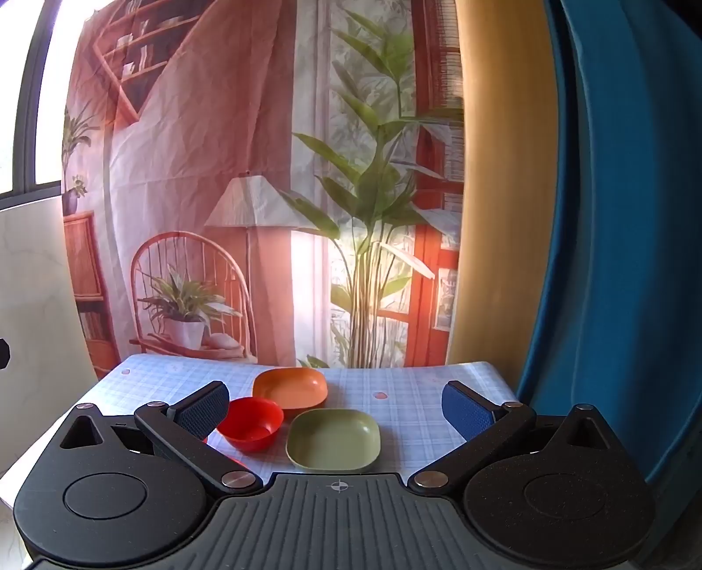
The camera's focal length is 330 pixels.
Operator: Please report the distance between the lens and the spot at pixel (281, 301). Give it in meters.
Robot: 0.815 meters
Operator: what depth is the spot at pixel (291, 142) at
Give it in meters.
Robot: 0.672 meters
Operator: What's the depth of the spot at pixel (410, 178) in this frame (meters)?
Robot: 0.669 meters
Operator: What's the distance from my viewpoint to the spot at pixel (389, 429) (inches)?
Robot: 21.7 inches
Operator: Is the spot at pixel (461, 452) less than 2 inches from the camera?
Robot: no
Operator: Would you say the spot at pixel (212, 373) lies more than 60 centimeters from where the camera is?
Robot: yes
